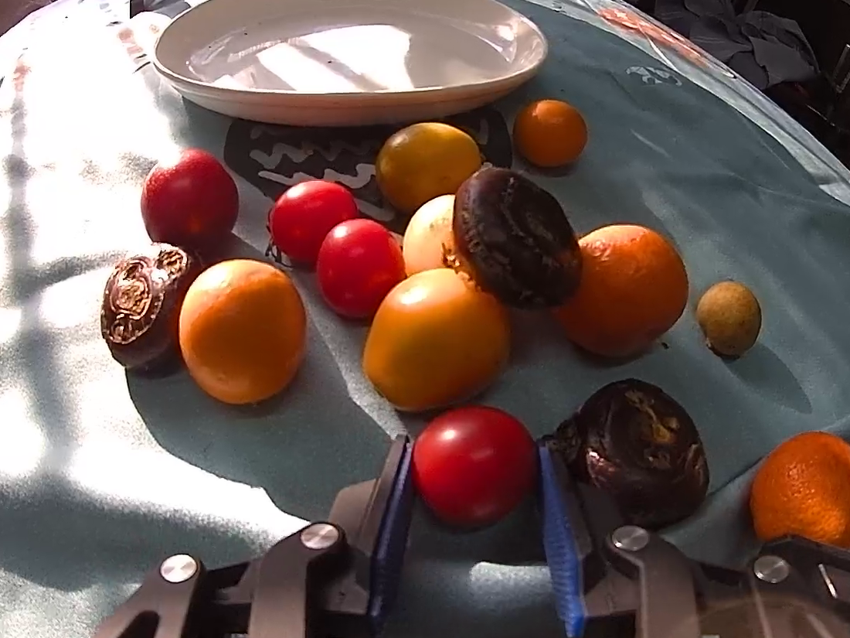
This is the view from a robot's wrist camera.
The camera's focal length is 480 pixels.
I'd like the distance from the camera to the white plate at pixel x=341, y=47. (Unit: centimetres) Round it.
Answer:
The camera is 28 centimetres from the white plate at pixel x=341, y=47.
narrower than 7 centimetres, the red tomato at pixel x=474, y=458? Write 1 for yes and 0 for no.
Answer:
1
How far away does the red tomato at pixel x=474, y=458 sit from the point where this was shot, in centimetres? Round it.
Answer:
The camera is 10 centimetres from the red tomato at pixel x=474, y=458.
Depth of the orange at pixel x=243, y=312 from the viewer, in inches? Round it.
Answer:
The orange at pixel x=243, y=312 sits about 4 inches away.
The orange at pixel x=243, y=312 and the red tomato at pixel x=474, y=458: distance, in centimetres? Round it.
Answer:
~7 centimetres
